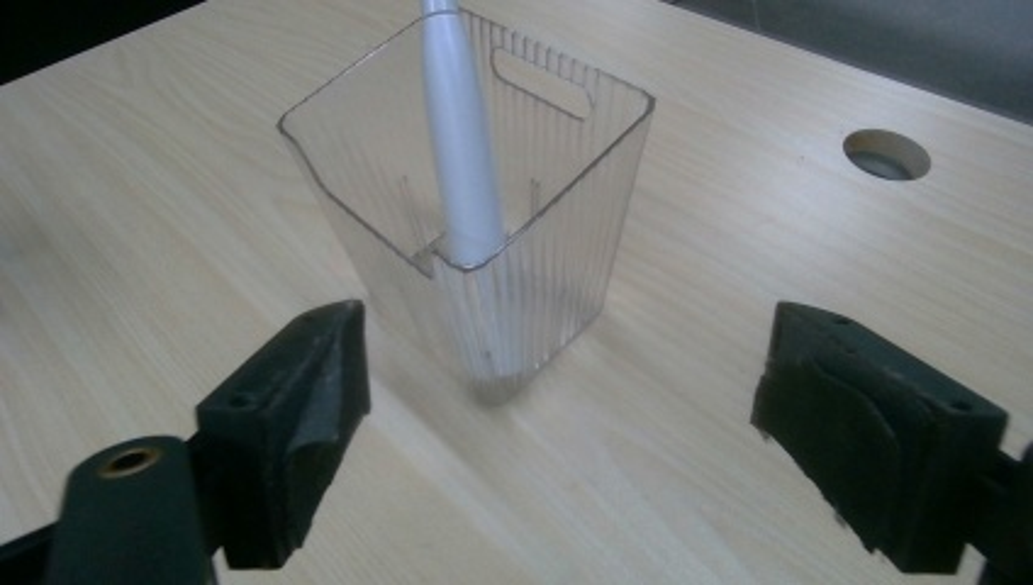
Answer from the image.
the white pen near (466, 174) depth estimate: 206 millimeters
